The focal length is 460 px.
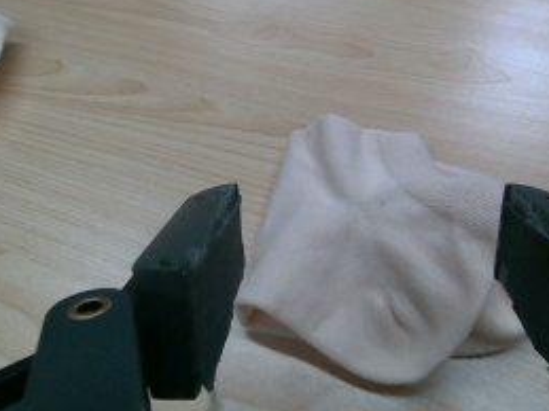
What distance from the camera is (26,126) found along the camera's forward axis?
0.226m

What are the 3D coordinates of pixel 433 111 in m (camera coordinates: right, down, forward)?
(0.072, -0.043, 0.200)

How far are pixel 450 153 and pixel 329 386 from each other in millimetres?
105

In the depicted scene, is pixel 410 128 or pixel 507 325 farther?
pixel 410 128

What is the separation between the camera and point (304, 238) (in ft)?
0.554

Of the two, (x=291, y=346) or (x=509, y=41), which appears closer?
(x=291, y=346)

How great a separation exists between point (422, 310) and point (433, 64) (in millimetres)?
128

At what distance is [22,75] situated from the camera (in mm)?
247

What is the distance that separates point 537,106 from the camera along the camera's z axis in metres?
0.194

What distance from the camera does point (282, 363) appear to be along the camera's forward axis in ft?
0.493

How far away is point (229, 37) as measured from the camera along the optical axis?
0.246 meters

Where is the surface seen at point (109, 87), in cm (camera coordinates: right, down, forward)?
(-7.9, -5.7, 23.4)

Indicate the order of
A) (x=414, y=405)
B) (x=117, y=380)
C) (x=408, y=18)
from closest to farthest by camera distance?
1. (x=117, y=380)
2. (x=414, y=405)
3. (x=408, y=18)

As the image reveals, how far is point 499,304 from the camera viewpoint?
14.6 cm

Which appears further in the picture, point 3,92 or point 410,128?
point 3,92

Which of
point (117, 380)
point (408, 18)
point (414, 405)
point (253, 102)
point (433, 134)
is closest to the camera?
point (117, 380)

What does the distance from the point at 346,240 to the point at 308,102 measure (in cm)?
7.8

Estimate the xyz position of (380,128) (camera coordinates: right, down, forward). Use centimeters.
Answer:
(4.7, -3.4, 19.8)

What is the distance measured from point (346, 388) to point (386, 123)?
0.112m

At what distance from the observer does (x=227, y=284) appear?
0.294 feet

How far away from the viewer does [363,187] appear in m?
0.173

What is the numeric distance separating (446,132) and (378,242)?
6.8 centimetres

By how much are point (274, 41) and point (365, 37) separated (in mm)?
48
